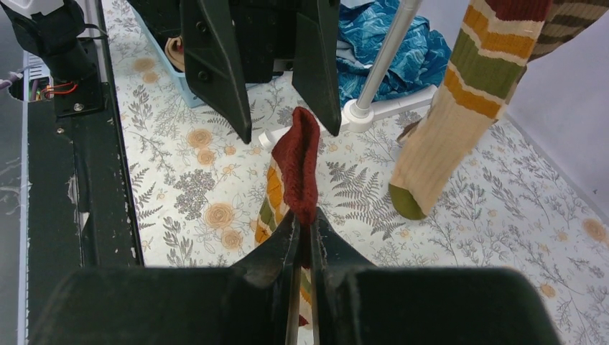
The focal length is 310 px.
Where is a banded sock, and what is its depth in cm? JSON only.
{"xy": [502, 24], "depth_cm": 24.3}
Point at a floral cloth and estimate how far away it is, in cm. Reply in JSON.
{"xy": [510, 219], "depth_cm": 50.6}
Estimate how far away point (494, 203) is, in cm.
52.0
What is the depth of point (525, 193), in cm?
53.7
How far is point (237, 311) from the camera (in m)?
0.032
